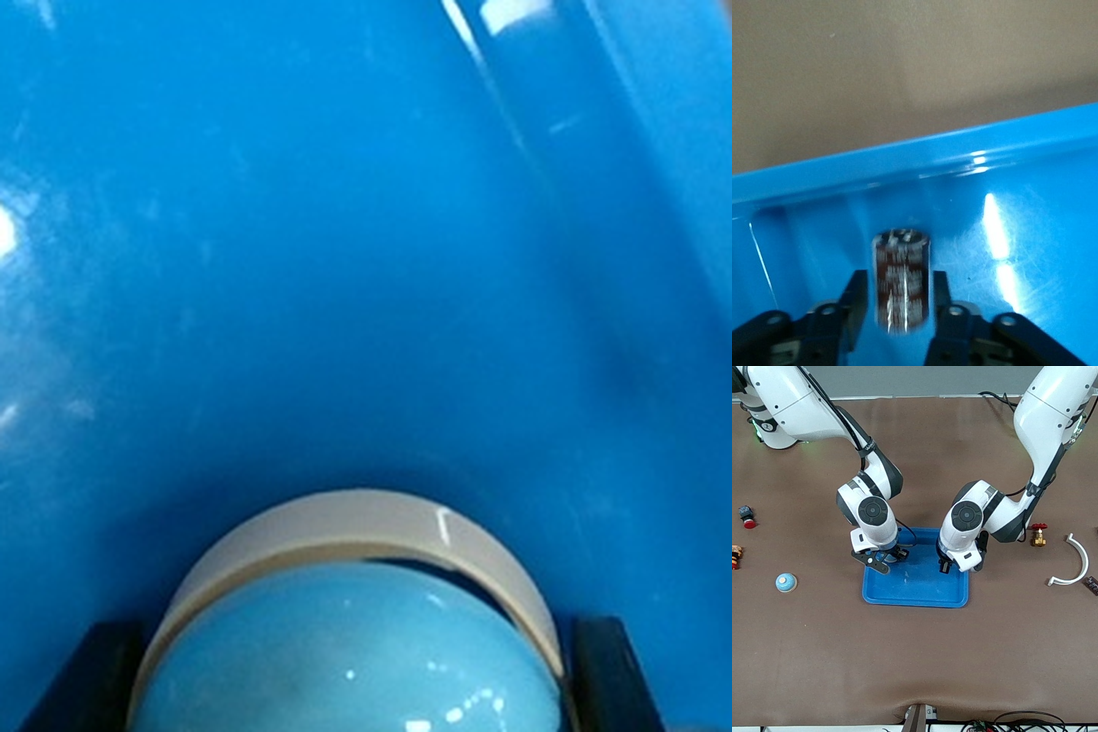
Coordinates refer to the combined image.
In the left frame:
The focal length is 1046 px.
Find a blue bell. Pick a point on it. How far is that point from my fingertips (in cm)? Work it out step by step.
Where the fingertips would meet: pixel (355, 660), depth ≈ 16.4 cm
Blue bell: pixel (351, 722), depth ≈ 11.9 cm
Forward = object depth - fingertip depth = 11.9 - 16.4 = -4.5 cm
Right of the fingertips ≈ 0.2 cm
Down from the fingertips ≈ -0.9 cm
Distance = √(forward² + right² + down²) = √((-4.5)² + 0.2² + (-0.9)²) = 4.6 cm
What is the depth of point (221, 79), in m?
0.14
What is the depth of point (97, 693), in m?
0.13
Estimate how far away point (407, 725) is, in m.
0.12
